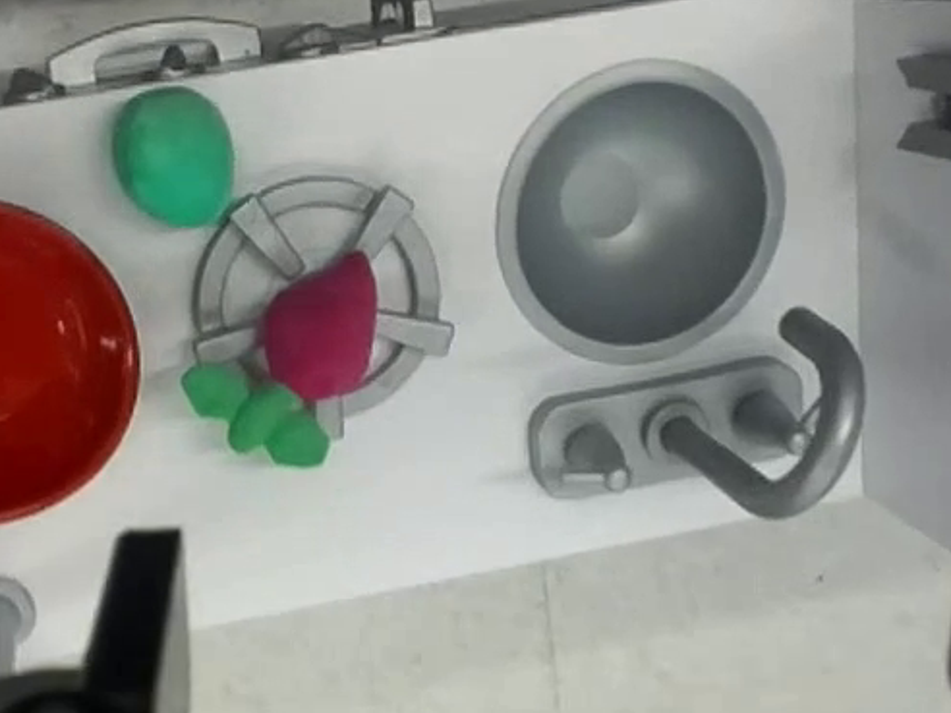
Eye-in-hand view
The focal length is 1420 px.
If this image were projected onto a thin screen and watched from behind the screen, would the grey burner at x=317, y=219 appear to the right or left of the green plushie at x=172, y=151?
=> left
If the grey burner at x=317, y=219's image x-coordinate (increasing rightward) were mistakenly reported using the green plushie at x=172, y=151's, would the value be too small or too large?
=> too small
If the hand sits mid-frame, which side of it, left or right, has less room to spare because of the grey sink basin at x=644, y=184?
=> right
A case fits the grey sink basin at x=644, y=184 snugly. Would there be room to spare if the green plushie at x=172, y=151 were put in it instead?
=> yes
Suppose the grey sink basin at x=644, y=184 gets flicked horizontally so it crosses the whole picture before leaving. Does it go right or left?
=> left
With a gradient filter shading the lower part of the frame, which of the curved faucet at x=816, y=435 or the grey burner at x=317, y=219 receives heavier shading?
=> the curved faucet
